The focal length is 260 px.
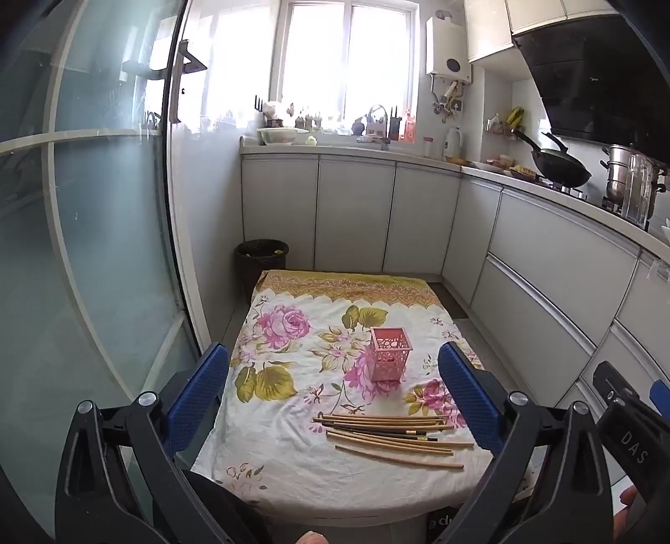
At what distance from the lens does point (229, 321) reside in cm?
109.6

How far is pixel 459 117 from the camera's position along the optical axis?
155.4cm

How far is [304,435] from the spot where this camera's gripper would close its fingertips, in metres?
0.37

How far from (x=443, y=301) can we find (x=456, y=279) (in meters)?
0.15

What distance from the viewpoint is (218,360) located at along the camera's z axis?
0.10 meters

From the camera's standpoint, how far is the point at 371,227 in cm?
139.7

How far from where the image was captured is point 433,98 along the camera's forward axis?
4.936 ft

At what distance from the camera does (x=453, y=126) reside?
1590 mm

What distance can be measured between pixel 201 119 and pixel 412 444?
1018mm

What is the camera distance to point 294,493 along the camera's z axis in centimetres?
28.6

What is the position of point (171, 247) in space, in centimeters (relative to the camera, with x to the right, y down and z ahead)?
(-30.8, -4.9, 41.6)

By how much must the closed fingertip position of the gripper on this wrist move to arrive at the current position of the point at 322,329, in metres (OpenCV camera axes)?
(-0.035, 0.114, 0.550)

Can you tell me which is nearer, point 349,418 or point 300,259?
point 349,418

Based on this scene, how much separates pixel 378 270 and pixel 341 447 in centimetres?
121.8

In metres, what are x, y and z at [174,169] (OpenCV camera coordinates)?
(-0.297, -0.192, 0.381)

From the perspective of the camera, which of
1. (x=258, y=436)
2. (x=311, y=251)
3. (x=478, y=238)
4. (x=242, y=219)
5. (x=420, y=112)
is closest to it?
(x=258, y=436)

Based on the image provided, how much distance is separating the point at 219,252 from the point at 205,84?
65.8 centimetres

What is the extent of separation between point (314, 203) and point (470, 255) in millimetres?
871

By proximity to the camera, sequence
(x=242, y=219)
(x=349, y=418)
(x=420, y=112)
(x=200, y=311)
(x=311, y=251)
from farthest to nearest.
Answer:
(x=420, y=112) → (x=311, y=251) → (x=242, y=219) → (x=200, y=311) → (x=349, y=418)

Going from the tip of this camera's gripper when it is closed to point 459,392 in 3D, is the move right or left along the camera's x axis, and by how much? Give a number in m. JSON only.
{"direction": "right", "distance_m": 0.052}

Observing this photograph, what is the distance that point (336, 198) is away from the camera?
130.7 centimetres

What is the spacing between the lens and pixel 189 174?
2.115 feet

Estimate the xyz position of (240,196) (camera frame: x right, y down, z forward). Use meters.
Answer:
(-0.495, -0.399, 1.239)

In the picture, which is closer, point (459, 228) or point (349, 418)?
point (349, 418)

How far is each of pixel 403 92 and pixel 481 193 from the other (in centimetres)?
113.0

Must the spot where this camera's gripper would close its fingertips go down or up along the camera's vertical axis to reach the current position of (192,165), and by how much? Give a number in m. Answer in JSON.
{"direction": "up", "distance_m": 0.365}
